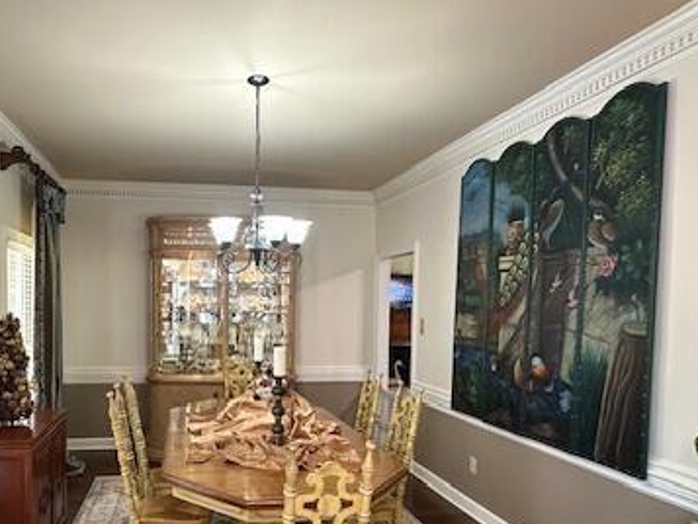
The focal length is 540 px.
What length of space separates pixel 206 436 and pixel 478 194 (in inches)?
103

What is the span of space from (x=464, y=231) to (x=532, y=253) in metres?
0.83

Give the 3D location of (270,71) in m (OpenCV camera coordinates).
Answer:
(-0.44, -0.99, 2.96)

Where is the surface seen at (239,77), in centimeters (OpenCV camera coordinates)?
(-62, -99, 301)

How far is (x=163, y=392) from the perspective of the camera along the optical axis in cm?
505

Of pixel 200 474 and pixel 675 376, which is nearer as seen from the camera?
pixel 200 474

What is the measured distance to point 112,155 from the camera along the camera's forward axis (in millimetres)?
4356

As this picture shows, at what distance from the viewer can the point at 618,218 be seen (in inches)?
119

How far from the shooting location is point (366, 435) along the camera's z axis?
3.67 metres

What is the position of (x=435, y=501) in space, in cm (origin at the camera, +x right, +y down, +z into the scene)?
(66, 192, 433)

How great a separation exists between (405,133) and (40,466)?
330cm

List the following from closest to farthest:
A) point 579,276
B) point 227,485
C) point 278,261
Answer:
point 227,485 → point 579,276 → point 278,261

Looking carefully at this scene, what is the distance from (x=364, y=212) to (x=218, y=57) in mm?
3527

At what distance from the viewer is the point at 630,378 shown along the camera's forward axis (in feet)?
9.33

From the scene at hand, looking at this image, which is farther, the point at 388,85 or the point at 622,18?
the point at 388,85

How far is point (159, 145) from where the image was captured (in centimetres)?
414

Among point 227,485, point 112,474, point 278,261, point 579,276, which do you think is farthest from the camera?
point 278,261

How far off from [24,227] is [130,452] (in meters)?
2.42

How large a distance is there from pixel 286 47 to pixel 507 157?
1.81 m

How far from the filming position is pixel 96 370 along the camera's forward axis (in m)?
5.12

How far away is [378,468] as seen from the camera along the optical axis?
102 inches

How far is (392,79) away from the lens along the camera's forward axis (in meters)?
3.20
